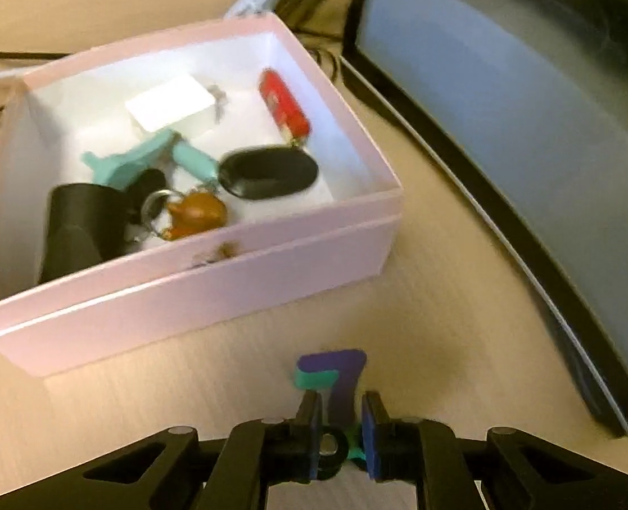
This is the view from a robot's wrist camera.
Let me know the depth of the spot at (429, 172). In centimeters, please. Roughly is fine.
30
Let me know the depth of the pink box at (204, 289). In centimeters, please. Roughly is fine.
18
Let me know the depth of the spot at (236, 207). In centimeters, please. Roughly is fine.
25
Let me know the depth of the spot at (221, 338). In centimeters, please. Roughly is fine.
21
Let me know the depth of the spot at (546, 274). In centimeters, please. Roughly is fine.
21
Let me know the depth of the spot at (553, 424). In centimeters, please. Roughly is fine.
20
